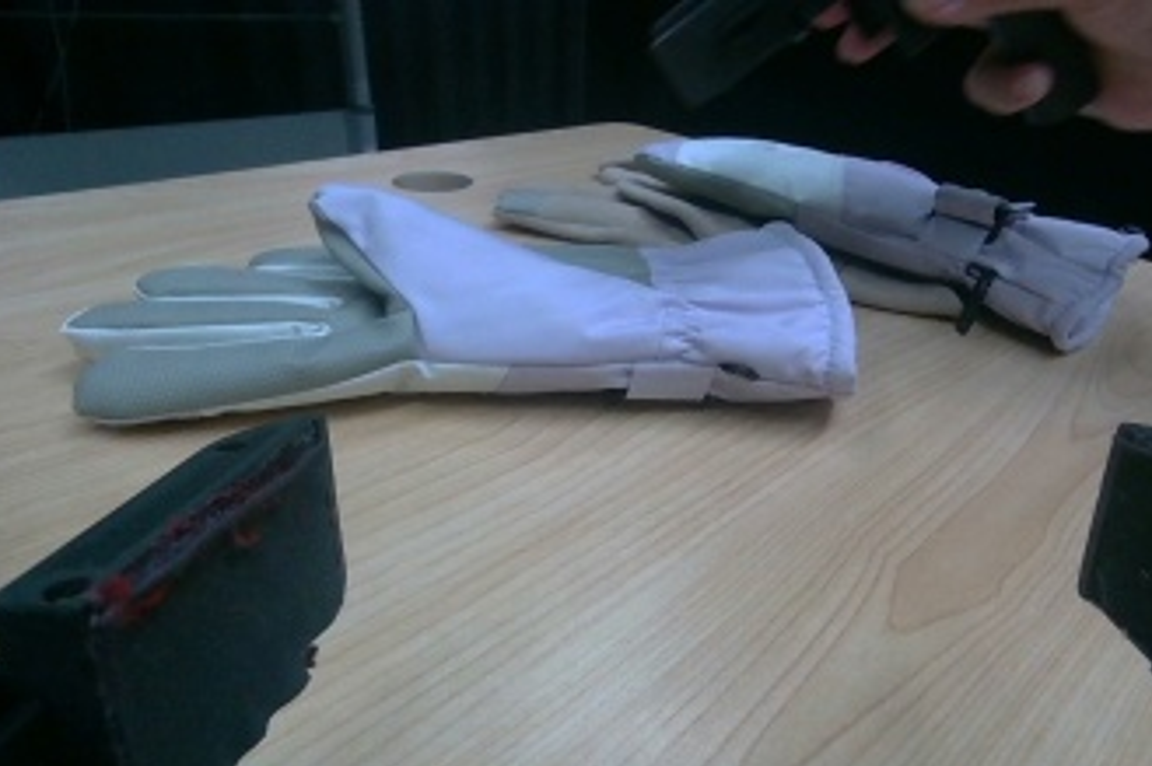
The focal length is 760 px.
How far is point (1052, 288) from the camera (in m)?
0.308
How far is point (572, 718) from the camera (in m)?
0.152
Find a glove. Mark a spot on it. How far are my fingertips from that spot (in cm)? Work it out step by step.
Where the fingertips would meet: pixel (705, 470), depth ≈ 11.4 cm
Glove: pixel (1031, 267), depth ≈ 31.6 cm
Forward = object depth − fingertip depth = 31.6 − 11.4 = 20.2 cm
Right of the fingertips ≈ 15.3 cm
Down from the fingertips ≈ -7.2 cm
Total distance = √(forward² + right² + down²) = √(20.2² + 15.3² + (-7.2)²) = 26.3 cm
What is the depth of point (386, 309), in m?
0.247
